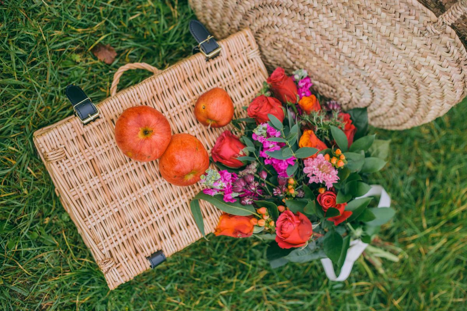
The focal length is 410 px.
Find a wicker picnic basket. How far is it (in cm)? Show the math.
Location: (138, 187)
Endpoints: (84, 242), (247, 29)
Size in the image = sqrt((247 - 84)^2 + (242 - 29)^2) = 268 px
True size: about 38.0 cm
Distance from the camera = focal length * true size / size in the image = 410 * 38.0 / 268 = 58.1 cm
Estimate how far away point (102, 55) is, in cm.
70.0
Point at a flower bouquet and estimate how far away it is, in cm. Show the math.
Location: (296, 175)
Endpoints: (257, 97), (350, 268)
Size in the image = sqrt((350 - 257)^2 + (268 - 97)^2) = 195 px
True size: about 27.3 cm
Distance from the camera = focal length * true size / size in the image = 410 * 27.3 / 195 = 57.4 cm
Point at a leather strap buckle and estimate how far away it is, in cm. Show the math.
Location: (204, 40)
Endpoints: (191, 20), (215, 56)
Size in the image = sqrt((215 - 191)^2 + (56 - 20)^2) = 43 px
True size: about 6.5 cm
Distance from the camera = focal length * true size / size in the image = 410 * 6.5 / 43 = 62.0 cm
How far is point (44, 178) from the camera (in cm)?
66.8
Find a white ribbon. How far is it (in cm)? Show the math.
Location: (355, 243)
Endpoints: (334, 280), (383, 188)
Size in the image = sqrt((383 - 334)^2 + (280 - 188)^2) = 104 px
True size: about 17.7 cm
Distance from the camera = focal length * true size / size in the image = 410 * 17.7 / 104 = 69.8 cm
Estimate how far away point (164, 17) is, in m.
0.72
